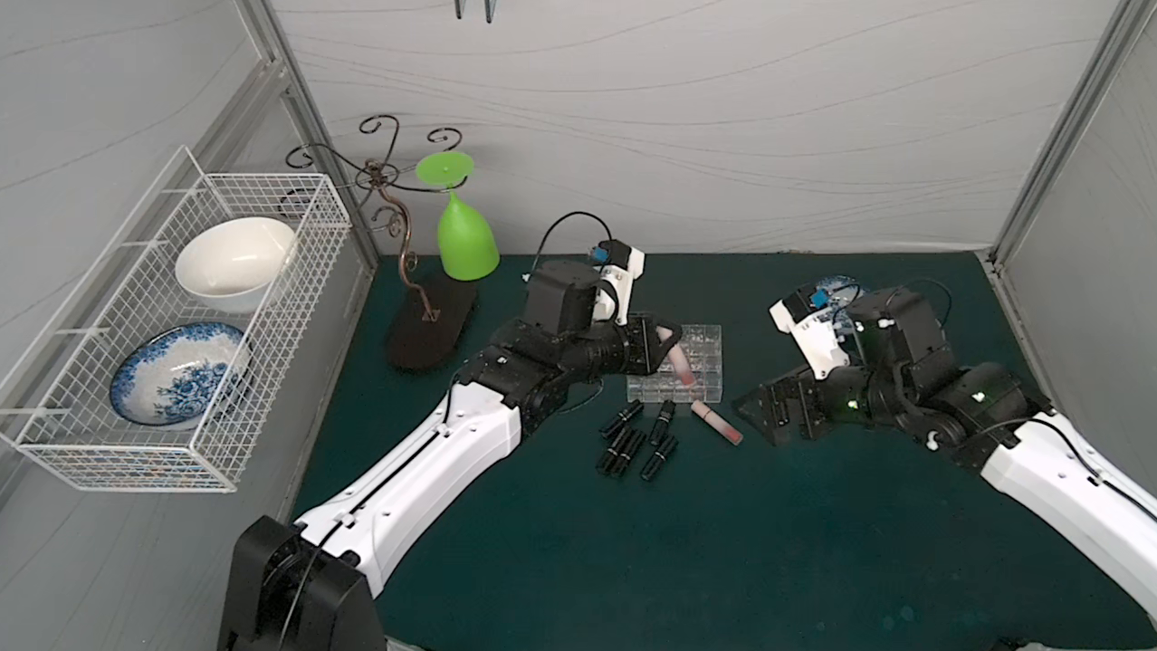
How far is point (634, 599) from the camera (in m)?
0.844
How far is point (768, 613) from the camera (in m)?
0.833
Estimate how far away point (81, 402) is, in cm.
60.3
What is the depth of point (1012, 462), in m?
0.492
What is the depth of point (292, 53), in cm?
95.1
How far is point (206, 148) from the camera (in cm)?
80.1
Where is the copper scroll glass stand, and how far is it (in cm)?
(428, 330), 111.4 cm
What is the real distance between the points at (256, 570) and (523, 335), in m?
0.280
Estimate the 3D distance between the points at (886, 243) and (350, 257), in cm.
101.4
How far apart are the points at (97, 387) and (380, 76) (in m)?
0.572
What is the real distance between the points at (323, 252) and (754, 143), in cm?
68.3
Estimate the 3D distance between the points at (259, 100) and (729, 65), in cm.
65.0
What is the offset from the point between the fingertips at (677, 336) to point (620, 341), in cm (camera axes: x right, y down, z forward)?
-6.3, 0.3, -9.6
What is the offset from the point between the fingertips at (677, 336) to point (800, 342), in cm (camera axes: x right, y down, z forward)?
12.2, 0.2, -12.9
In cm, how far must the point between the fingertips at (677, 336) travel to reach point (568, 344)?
17.9
